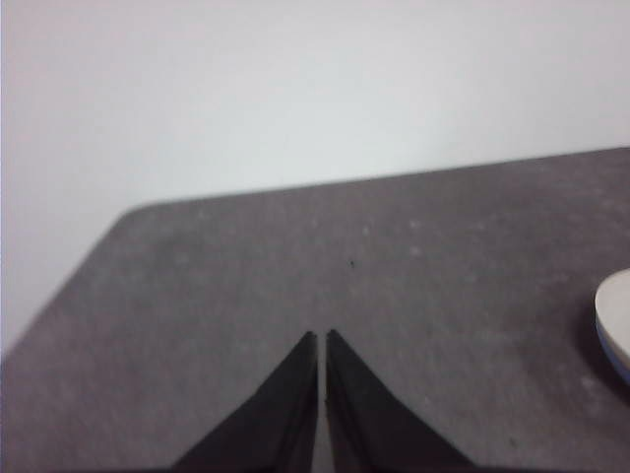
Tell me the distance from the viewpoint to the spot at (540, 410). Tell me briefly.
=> The spot at (540, 410) sits 12.3 inches from the camera.
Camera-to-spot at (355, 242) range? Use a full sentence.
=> The distance between the lens and the spot at (355, 242) is 21.7 inches.
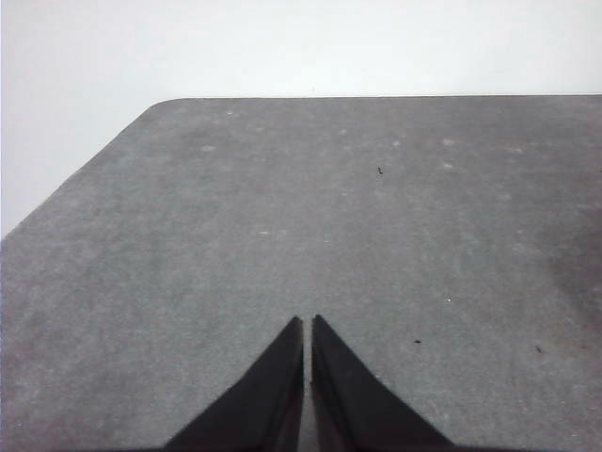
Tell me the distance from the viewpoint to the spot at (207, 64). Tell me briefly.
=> The spot at (207, 64) sits 26.3 inches from the camera.
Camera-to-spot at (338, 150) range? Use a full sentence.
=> The distance between the lens and the spot at (338, 150) is 20.4 inches.
